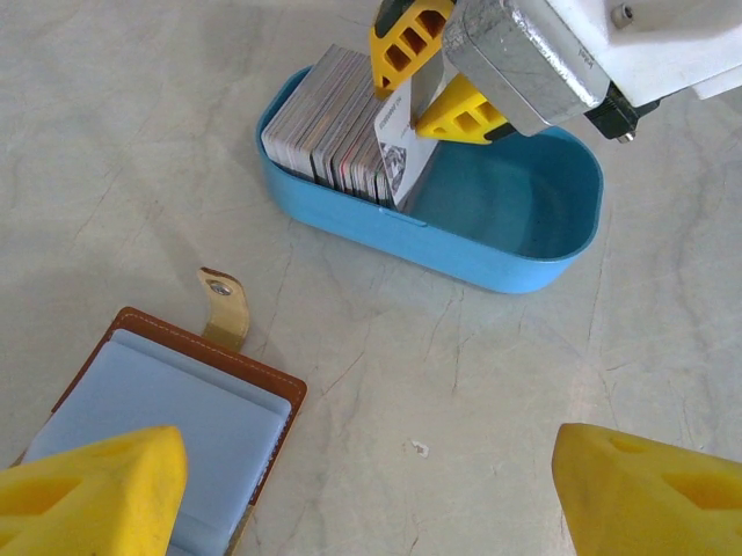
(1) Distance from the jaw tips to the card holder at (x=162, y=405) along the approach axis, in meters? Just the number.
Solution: 0.092
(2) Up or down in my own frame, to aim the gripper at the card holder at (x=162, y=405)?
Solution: down
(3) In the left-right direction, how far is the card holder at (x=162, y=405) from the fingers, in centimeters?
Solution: left 9.2
